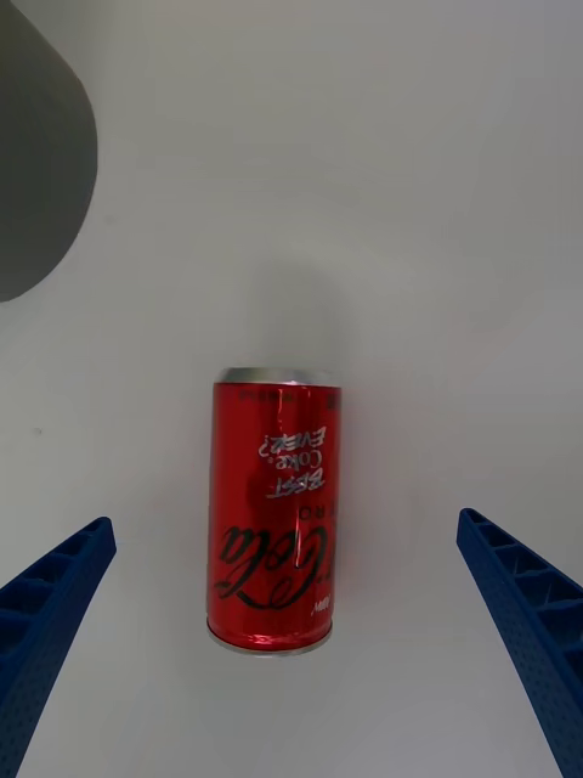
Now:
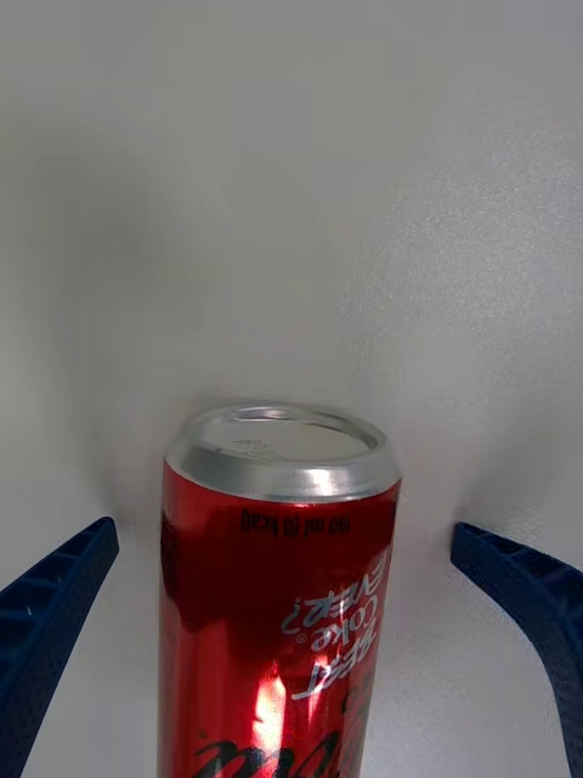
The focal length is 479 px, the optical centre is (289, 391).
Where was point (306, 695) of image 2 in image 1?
[274, 497]
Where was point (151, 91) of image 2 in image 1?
[219, 218]
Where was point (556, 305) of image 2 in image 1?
[446, 300]
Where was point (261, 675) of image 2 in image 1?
[250, 482]
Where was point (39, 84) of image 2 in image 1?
[168, 223]
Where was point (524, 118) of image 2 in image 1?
[410, 201]
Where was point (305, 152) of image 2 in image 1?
[295, 235]
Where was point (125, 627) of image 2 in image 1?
[199, 532]
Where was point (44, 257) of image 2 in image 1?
[165, 305]
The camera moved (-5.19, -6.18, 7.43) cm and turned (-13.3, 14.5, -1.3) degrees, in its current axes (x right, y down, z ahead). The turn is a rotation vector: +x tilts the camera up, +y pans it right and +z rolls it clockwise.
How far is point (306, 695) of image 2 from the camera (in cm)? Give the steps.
Match in image 1: (274, 497)
Lens distortion: small
Without the rotation = (274, 497) rotated by (13.3, -14.5, 1.3) degrees = (149, 384)
Shift in y = 384 - 695 = -311 px
Pixels from centre = 384 - 391 = -7 px
Depth = (focal length · move down - pixels from centre · move ahead) / shift = (479 · (-6.18) - (-7) · 7.43) / (-311) = (-2960.22 - (-52.01)) / (-311) = -2908.21 / (-311) = 9.4 cm
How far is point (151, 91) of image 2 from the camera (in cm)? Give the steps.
Match in image 1: (219, 218)
Lens distortion: small
Without the rotation = (219, 218) rotated by (13.3, -14.5, 1.3) degrees = (75, 53)
Shift in x = 75 - 151 = -76 px
Pixels from centre = 75 - 289 = -214 px
Depth = (focal length · move right - pixels from centre · move ahead) / shift = (479 · (-5.19) - (-214) · 7.43) / (-76) = (-2486.01 - (-1590.02)) / (-76) = -895.99 / (-76) = 11.8 cm
